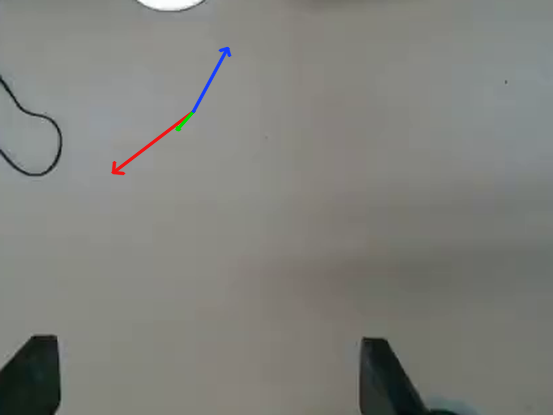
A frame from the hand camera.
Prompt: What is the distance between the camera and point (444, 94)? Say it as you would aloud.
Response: sixty-four centimetres

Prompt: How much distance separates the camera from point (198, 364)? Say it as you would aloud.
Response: sixty-six centimetres

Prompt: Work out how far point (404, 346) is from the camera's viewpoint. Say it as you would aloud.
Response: sixty-seven centimetres

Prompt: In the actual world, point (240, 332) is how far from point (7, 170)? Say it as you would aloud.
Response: thirty-six centimetres

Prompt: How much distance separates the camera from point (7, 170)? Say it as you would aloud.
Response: sixty-two centimetres

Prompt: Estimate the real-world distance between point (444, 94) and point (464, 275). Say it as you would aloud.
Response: twenty-three centimetres

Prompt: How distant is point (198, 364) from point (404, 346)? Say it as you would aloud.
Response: twenty-six centimetres

